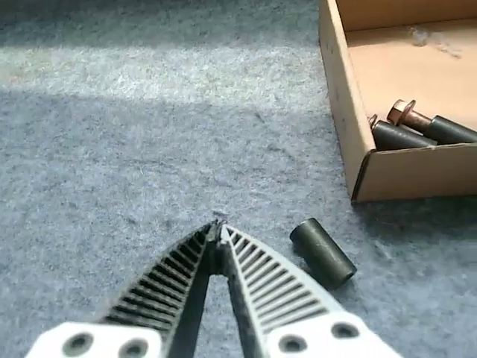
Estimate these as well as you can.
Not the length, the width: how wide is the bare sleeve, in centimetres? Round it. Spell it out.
Two centimetres.

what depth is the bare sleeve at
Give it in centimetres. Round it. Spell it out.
Seventeen centimetres.

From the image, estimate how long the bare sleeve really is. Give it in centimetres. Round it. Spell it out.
Three centimetres.

